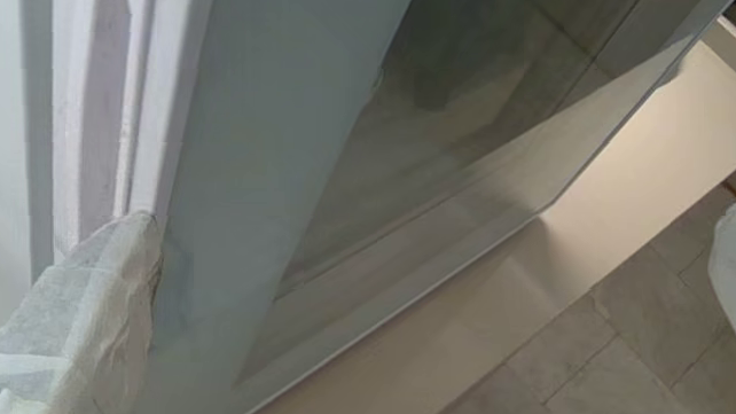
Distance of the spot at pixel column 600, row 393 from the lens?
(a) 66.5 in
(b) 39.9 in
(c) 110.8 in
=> (a)
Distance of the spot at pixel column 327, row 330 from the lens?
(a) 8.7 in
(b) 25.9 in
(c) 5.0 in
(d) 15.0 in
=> (d)
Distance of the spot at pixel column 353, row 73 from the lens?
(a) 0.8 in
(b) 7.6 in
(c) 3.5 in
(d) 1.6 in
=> (b)
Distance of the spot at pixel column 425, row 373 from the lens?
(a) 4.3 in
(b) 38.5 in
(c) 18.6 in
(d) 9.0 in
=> (c)
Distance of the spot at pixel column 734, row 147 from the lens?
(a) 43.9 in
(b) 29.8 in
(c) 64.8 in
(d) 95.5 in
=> (b)
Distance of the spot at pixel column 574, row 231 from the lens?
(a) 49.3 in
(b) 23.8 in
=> (b)
